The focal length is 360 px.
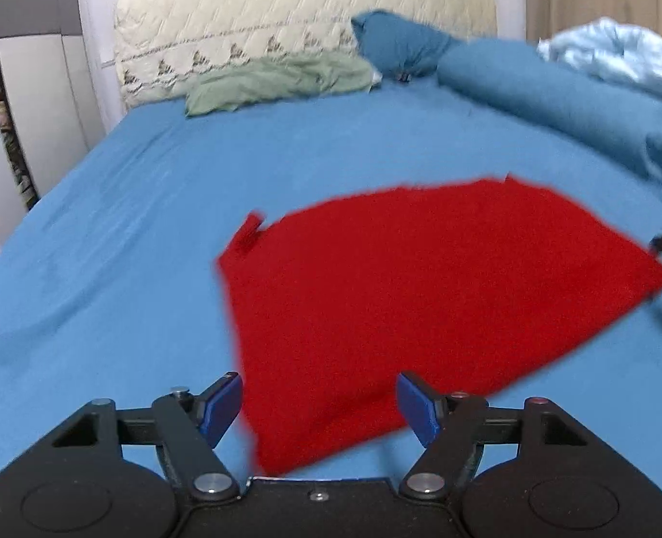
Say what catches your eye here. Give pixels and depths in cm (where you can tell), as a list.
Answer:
- pale blue blanket (624, 54)
- wardrobe (49, 83): 83.2 cm
- red garment (421, 291): 29.0 cm
- quilted headboard (300, 15): 125.6 cm
- blue pillow (396, 44): 127.0 cm
- blue bedsheet (131, 252): 37.5 cm

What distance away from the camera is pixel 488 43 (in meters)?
0.974

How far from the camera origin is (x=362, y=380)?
22.4 centimetres

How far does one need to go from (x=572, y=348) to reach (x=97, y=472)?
12.04 inches

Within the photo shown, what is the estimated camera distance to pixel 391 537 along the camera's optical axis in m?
0.045

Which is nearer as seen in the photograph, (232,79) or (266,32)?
(232,79)

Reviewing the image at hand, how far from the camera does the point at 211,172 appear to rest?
0.569 m

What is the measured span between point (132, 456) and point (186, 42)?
1.556 metres

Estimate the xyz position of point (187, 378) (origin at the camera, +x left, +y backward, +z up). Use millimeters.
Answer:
(103, -233, -77)

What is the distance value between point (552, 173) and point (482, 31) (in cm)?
147.3

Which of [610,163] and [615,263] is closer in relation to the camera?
[615,263]

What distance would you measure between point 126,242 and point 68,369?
200 millimetres

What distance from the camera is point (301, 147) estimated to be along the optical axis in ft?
2.118

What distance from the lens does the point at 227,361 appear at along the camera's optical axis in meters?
0.246

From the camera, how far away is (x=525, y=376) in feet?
0.728

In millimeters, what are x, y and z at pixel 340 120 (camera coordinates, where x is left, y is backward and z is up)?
(-25, -807, 356)

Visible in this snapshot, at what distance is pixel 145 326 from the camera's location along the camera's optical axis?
0.910 feet

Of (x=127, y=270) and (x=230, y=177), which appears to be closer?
(x=127, y=270)
